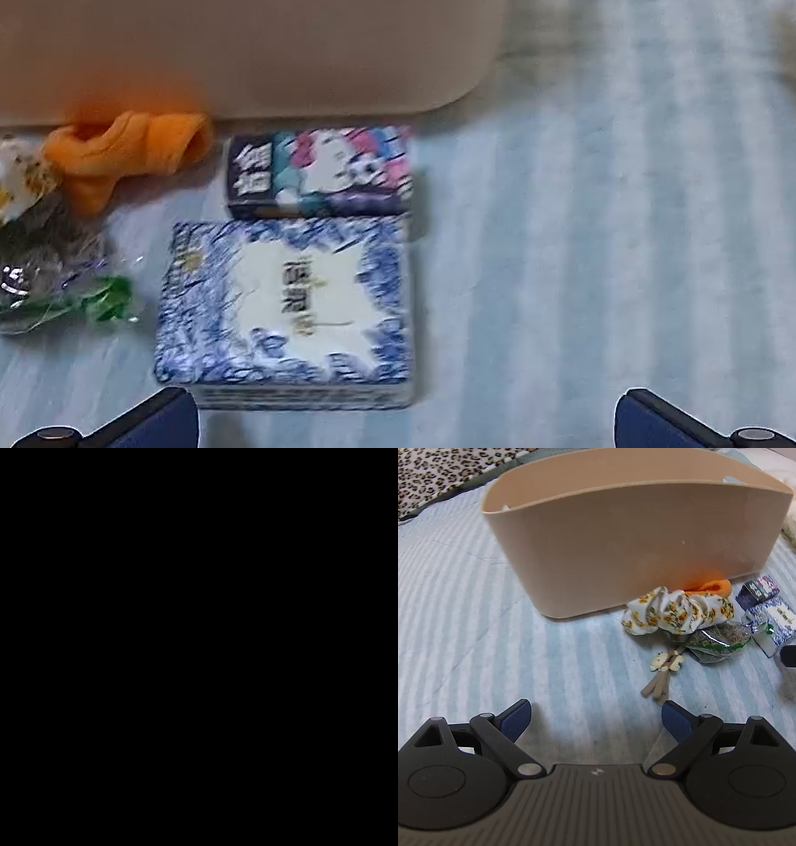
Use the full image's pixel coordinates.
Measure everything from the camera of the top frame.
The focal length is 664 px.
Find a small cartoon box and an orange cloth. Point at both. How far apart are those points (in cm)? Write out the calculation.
Small cartoon box: at (322, 170), depth ≈ 17.7 cm
Orange cloth: at (126, 146), depth ≈ 18.0 cm
Difference across the image ≈ 6.1 cm
Depth difference = 18.0 - 17.7 = 0.3 cm
Total distance = √(difference across the image² + depth difference²) = √(6.1² + 0.3²) = 6.1 cm
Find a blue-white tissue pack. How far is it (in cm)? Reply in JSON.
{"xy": [292, 312], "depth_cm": 15.8}
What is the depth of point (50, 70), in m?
0.18
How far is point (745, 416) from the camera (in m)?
0.16
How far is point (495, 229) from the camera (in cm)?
19.3
